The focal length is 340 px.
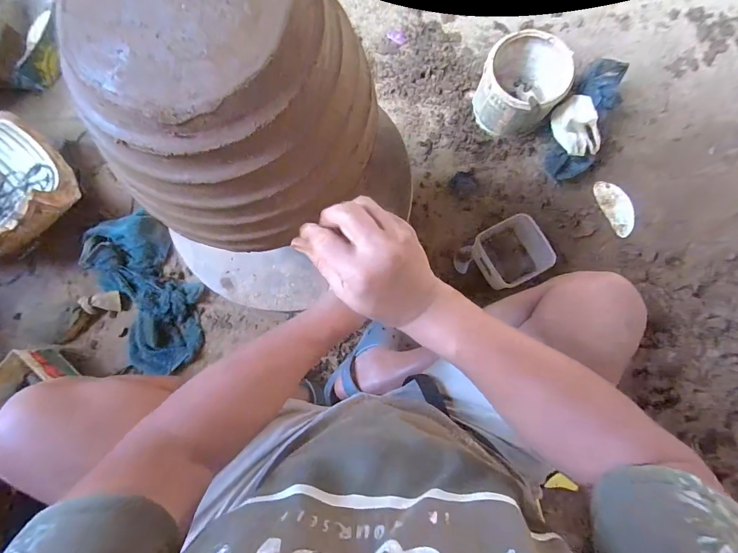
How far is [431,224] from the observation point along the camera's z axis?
32.14 inches

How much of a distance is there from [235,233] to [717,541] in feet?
1.36

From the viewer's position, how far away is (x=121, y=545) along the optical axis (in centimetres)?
21.8

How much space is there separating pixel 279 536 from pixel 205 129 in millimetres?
275

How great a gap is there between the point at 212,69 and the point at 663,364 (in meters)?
0.83

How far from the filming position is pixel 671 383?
0.63m

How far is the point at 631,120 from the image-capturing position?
84.4 cm

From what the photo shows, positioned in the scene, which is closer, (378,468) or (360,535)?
(360,535)

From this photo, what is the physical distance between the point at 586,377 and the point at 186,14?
1.428 ft

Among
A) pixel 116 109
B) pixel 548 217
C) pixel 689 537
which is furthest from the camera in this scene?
pixel 548 217

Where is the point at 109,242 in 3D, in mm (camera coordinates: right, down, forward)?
(-573, -75, 761)

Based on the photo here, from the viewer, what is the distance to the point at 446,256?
31.63 inches

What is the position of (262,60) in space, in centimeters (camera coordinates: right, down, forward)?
(-7.3, -14.8, 23.7)

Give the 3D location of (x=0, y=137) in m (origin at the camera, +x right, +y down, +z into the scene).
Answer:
(-0.820, -0.310, 0.767)

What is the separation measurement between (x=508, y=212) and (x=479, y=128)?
229mm

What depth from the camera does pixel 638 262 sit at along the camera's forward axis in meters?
0.73

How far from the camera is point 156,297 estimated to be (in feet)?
2.50

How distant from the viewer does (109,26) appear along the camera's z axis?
0.24 meters

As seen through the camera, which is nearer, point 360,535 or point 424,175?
point 360,535

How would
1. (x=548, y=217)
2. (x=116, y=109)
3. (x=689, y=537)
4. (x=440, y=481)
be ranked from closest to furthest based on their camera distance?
(x=689, y=537) → (x=116, y=109) → (x=440, y=481) → (x=548, y=217)

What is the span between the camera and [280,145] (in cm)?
26.7

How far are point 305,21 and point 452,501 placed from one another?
1.223ft

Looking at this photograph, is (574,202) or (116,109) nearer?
(116,109)
